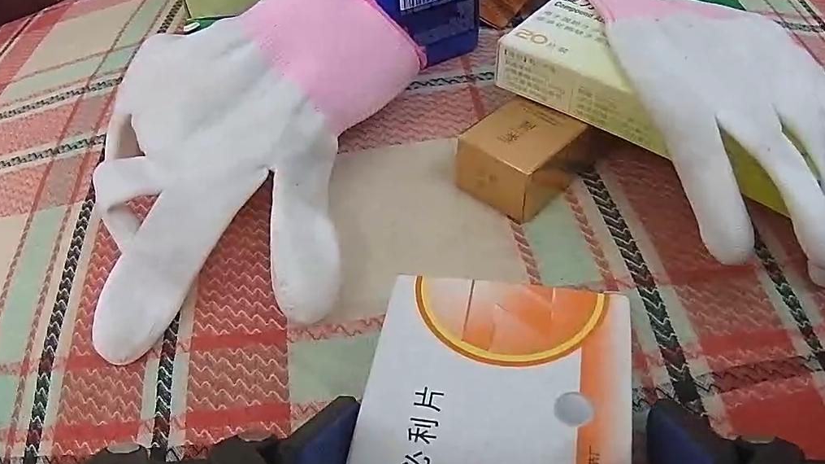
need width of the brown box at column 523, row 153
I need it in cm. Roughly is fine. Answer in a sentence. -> To fit around the brown box at column 523, row 153, the fingers should spread 4cm.
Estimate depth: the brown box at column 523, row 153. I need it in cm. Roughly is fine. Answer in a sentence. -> From the lens, the brown box at column 523, row 153 is about 20cm away.
